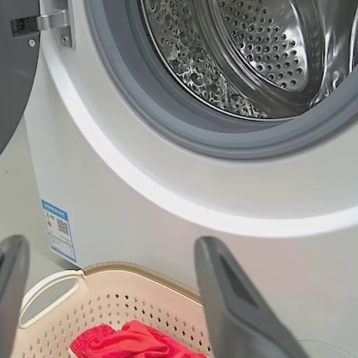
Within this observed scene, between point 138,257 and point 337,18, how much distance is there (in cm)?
45.6

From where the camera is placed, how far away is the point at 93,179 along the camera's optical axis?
0.561 m

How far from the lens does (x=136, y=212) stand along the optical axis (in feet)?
1.766

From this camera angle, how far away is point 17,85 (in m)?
0.475

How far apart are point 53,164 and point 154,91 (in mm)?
193

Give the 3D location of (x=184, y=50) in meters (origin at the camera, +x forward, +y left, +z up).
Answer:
(0.769, -0.003, 0.217)

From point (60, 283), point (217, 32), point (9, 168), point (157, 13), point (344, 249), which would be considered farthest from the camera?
point (9, 168)

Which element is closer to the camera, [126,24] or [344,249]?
[344,249]

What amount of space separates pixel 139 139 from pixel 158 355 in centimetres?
24.9

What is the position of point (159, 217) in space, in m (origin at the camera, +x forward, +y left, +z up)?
(0.518, 0.024, -0.045)

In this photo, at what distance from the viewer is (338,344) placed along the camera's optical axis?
1.488 feet

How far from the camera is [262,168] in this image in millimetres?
444

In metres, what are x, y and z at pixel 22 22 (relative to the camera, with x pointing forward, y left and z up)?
(0.464, 0.170, 0.171)

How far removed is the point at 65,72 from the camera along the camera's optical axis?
0.538 meters

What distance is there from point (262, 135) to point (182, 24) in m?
0.437

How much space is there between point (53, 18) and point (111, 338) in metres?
0.362

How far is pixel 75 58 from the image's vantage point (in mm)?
521

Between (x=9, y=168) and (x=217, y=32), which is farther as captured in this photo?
(x=9, y=168)

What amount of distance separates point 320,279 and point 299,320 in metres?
0.062

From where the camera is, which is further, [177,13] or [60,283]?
[177,13]

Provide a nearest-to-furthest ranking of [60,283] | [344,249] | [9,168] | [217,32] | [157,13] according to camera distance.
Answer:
[344,249]
[60,283]
[157,13]
[217,32]
[9,168]

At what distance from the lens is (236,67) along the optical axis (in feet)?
2.786

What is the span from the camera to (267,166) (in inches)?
17.32
